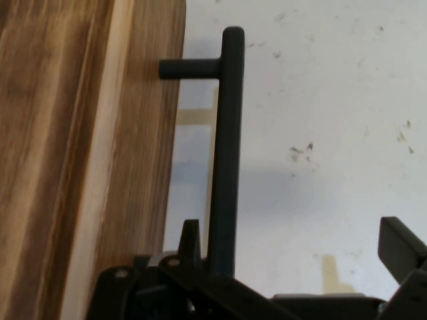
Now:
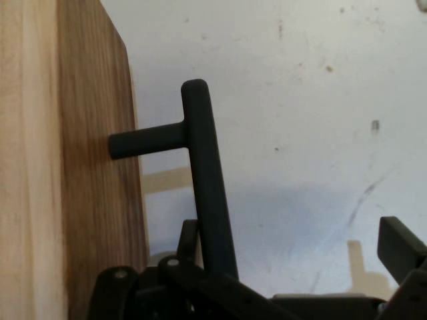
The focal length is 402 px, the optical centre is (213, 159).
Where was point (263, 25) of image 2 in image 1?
out of view
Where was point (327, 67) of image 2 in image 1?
out of view
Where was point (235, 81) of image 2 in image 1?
out of view
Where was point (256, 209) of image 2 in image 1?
out of view
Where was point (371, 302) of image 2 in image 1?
on the gripper
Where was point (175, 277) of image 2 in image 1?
on the gripper
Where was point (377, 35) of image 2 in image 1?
out of view
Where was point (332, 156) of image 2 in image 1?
out of view
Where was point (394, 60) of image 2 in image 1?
out of view
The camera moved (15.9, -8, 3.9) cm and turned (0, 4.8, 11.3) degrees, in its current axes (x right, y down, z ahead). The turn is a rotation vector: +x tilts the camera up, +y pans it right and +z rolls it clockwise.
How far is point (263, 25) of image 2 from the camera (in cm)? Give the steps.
Same point in image 1: out of view, so can't triangulate
Depth: about 29.3 cm
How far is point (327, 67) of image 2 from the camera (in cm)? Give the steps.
Same point in image 1: out of view, so can't triangulate
Depth: about 27.5 cm
